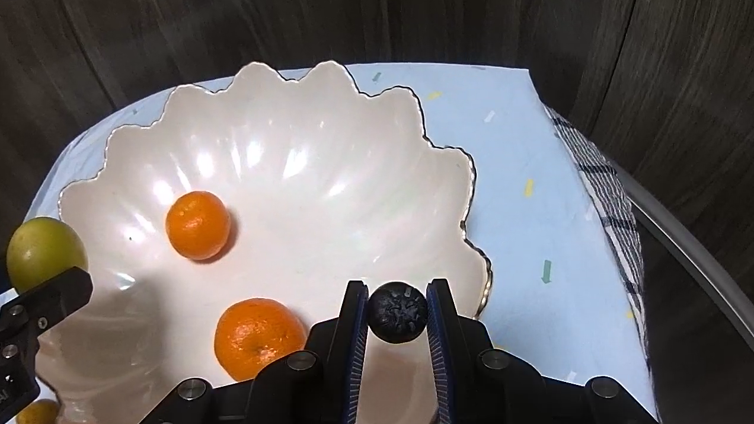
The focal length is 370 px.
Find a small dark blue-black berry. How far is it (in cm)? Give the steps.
Pixel: (395, 306)
Edges: (397, 281), (397, 343)
Apparent size = 343 − 281 = 62 px
Real size ≈ 2.0 cm
Depth = focal length × real size / apparent size = 370 × 2.0 / 62 = 11.9 cm
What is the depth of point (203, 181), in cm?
24.9
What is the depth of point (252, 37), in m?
0.452
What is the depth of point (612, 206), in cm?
23.3
